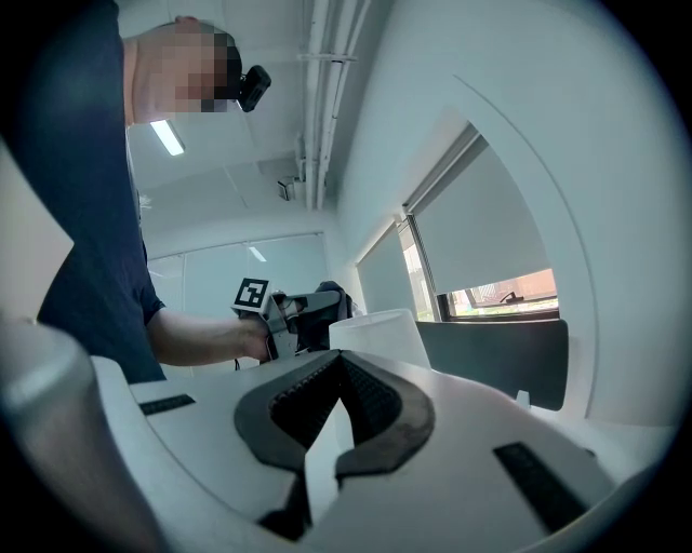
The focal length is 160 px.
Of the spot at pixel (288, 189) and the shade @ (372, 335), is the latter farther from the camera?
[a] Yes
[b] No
[b]
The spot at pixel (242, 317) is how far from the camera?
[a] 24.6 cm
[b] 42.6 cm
[a]
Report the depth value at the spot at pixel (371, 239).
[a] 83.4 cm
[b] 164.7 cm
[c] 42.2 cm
[b]
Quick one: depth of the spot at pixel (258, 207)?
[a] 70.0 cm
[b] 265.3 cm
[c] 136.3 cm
[b]
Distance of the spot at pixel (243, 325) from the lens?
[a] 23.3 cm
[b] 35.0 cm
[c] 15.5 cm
[a]
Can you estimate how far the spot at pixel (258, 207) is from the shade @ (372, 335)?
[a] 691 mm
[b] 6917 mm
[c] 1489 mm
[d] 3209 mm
[d]
